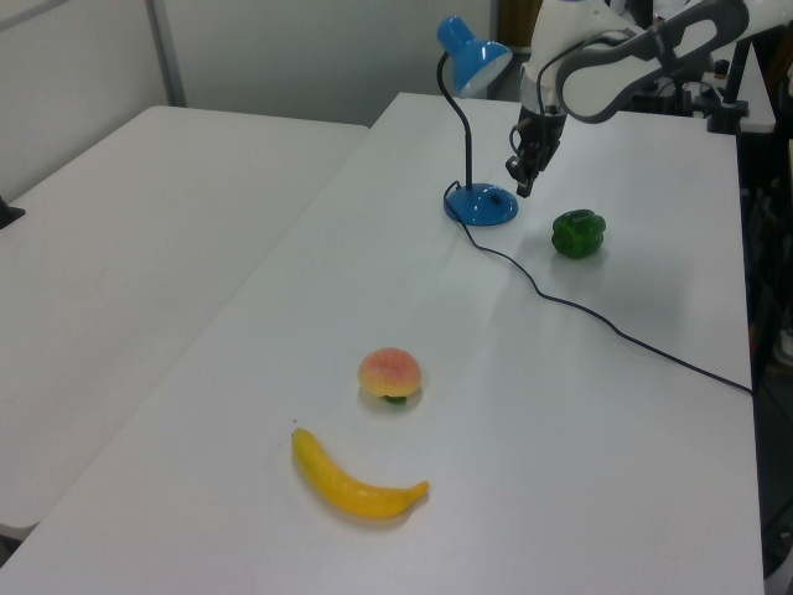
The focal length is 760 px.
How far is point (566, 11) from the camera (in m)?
1.059
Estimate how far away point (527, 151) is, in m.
1.225
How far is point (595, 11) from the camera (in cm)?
106.0
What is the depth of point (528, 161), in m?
1.249
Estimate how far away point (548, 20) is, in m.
1.080
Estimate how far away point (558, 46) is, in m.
1.090
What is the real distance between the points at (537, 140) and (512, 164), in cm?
5.4
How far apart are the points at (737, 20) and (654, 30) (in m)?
0.096
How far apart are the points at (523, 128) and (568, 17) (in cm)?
19.6
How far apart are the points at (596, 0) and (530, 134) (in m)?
0.224
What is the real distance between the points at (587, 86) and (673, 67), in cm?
10.8
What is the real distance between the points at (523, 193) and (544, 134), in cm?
13.9
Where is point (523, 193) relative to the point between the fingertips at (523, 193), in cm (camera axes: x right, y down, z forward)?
-0.3, 0.2, -1.6
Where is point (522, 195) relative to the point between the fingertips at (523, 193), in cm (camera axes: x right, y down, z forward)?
-0.5, 0.4, -1.6
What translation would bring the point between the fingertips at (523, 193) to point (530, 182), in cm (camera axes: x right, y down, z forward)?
0.8, -1.5, -2.8
